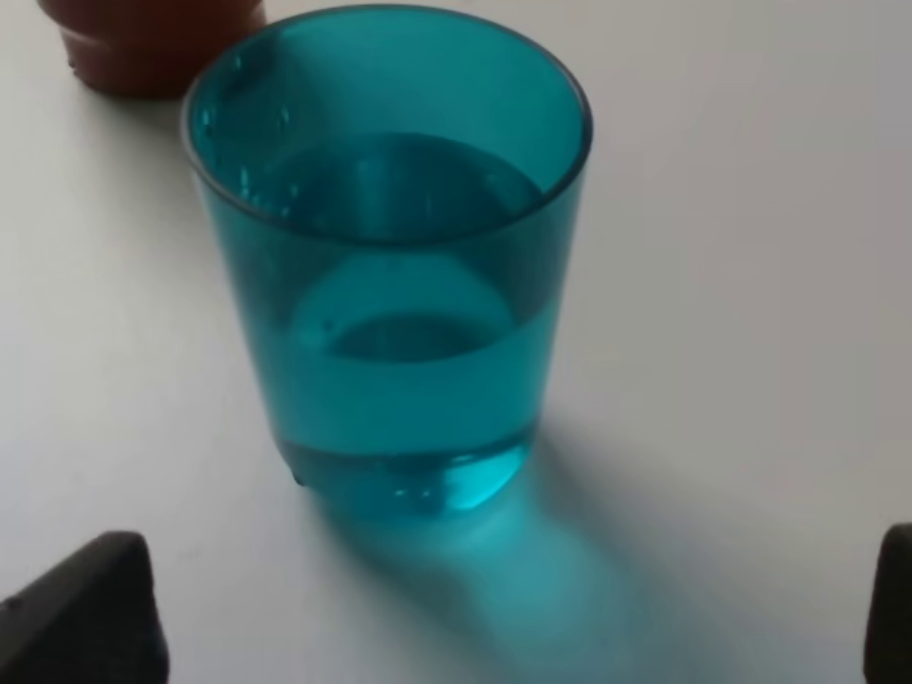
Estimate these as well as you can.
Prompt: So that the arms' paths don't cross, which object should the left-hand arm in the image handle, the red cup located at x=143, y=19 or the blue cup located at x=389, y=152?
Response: the red cup

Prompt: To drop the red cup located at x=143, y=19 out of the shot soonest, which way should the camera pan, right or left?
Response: right

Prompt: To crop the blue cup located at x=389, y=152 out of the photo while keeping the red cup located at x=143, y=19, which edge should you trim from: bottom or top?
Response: bottom

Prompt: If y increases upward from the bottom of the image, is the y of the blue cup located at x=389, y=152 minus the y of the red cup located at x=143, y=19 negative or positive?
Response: negative

